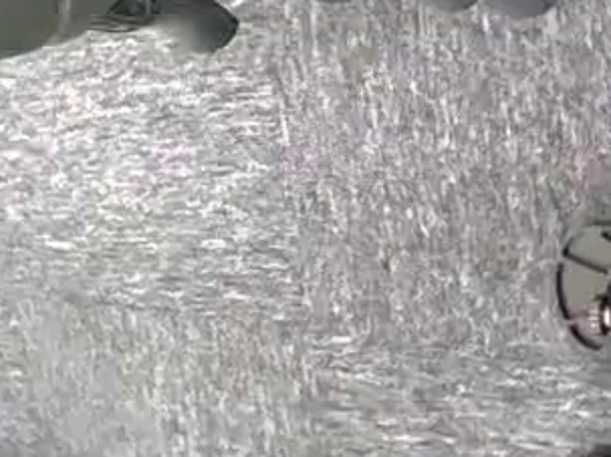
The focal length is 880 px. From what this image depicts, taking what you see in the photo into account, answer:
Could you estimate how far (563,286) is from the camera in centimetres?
30.4

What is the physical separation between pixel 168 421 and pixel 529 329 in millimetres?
236

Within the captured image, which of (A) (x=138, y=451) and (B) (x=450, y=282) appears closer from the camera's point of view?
(B) (x=450, y=282)

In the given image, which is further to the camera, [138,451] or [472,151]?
[138,451]

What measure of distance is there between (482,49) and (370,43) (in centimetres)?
4.7

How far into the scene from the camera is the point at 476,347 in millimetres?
337

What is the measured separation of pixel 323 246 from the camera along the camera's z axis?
1.221 ft

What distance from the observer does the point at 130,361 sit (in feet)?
1.60

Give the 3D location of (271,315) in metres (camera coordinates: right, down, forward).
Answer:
(-0.015, 0.040, 0.406)

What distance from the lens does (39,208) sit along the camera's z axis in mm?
503

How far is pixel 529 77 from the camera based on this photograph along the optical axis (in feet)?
0.96

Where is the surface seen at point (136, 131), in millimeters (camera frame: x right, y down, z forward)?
(-82, -47, 429)

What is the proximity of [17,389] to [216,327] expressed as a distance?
212 mm

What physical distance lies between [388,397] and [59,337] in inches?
9.33

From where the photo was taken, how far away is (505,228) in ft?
1.03

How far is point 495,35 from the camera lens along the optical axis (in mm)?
296

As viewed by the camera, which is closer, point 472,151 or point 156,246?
point 472,151

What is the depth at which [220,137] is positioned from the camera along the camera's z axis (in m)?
0.39

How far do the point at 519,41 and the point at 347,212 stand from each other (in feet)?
0.34

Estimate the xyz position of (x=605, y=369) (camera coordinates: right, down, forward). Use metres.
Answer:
(0.105, 0.049, 0.304)

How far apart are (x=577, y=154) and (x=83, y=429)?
1.203 feet
